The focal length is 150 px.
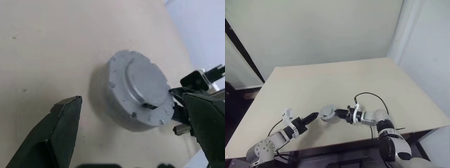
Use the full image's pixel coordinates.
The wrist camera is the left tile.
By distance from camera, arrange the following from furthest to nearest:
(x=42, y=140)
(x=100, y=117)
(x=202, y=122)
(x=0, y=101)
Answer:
(x=100, y=117) > (x=0, y=101) > (x=202, y=122) > (x=42, y=140)

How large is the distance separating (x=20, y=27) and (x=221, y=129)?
0.577ft

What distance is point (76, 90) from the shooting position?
15.8 cm

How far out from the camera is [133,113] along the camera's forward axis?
0.139m

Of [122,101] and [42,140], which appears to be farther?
[122,101]

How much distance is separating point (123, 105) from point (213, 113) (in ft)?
0.254

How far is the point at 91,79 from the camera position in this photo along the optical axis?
178mm

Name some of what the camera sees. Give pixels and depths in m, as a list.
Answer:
- motor housing (140, 91): 0.137 m

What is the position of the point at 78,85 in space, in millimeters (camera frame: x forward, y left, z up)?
(162, 37, -2)

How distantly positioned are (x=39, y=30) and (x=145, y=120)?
0.142 m

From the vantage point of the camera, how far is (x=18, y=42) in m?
0.138

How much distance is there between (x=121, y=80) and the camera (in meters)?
0.138

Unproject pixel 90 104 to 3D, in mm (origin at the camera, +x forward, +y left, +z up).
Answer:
(162, 23, -22)

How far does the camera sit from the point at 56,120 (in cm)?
6.8

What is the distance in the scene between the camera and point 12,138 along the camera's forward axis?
109 millimetres

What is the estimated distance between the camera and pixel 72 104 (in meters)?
0.088

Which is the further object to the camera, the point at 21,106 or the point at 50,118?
the point at 21,106
